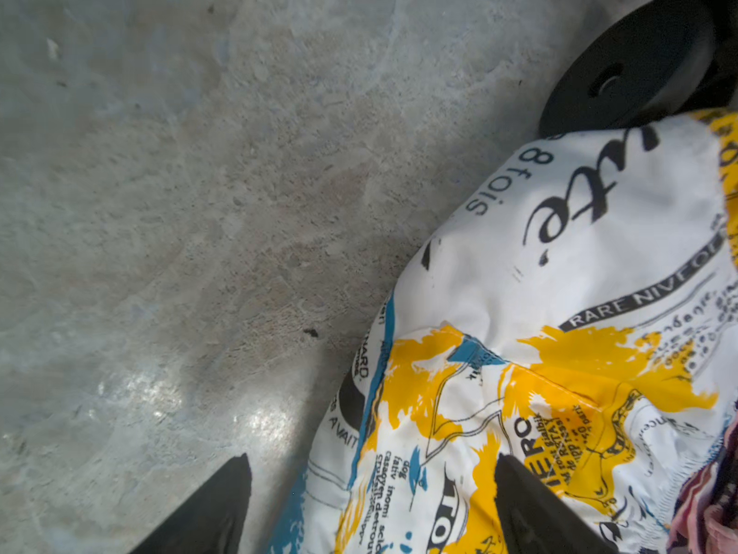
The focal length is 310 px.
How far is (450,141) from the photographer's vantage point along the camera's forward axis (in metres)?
0.136

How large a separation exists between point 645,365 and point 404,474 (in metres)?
0.100

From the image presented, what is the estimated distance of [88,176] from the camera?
3.86 inches

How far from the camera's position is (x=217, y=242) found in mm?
111

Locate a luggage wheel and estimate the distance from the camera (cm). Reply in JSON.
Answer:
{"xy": [639, 62], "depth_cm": 11.5}

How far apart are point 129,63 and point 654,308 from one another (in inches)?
7.22

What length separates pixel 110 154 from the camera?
99 mm

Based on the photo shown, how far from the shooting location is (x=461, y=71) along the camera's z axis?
13.4 centimetres

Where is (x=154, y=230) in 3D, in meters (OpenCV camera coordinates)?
(-0.071, -0.014, 0.105)

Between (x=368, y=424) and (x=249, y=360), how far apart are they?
5.0 centimetres

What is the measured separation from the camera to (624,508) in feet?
0.507

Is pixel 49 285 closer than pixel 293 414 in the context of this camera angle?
Yes

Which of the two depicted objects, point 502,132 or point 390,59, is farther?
point 502,132

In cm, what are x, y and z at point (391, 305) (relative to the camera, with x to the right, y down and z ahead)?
(0.8, 1.0, 11.4)

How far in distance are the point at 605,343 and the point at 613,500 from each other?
0.102 meters

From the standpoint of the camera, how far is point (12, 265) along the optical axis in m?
0.094

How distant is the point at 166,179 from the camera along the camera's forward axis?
0.342 feet

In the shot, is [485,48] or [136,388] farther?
[485,48]
